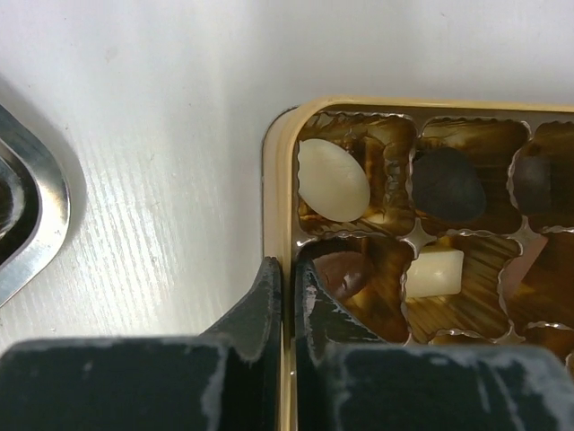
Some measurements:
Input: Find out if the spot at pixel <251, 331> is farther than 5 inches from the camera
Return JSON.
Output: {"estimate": false}
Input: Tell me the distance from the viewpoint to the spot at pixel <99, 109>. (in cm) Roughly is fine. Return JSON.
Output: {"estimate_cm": 16}
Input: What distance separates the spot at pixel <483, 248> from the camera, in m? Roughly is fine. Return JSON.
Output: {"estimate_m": 0.17}
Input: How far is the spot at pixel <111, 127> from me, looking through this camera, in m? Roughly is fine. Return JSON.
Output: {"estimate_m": 0.16}
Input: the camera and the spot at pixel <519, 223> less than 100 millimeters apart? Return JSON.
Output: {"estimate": false}
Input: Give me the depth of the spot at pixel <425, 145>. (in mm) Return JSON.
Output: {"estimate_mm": 157}
